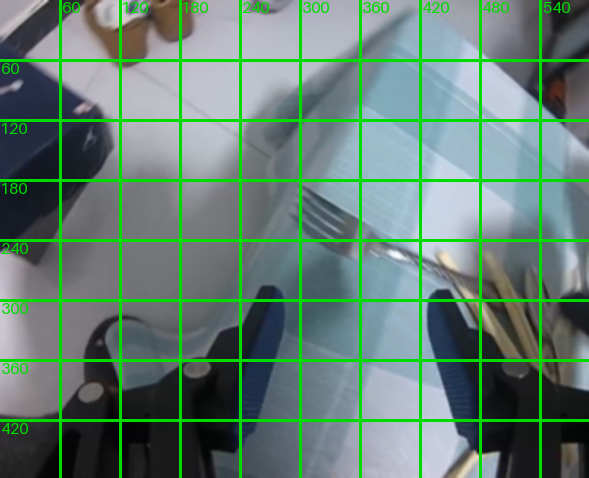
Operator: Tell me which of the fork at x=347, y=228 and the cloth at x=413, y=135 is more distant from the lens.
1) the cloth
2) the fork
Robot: 1)
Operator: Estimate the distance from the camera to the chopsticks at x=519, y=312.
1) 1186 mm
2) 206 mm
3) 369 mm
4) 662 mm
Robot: 2)
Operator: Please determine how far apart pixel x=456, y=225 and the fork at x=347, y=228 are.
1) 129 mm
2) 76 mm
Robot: 2)
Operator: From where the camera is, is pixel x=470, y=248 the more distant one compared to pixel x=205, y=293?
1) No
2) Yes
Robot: 1)
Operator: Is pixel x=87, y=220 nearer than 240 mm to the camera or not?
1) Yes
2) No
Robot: 2)
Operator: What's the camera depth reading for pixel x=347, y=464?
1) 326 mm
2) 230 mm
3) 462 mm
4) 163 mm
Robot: 4)
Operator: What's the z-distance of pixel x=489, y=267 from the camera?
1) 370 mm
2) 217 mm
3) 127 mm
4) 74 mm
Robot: 2)
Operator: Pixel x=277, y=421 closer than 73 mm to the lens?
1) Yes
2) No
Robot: 2)
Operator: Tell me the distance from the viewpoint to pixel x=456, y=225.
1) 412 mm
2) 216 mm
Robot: 2)
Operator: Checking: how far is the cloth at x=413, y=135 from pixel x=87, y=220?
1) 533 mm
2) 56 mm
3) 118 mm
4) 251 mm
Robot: 1)
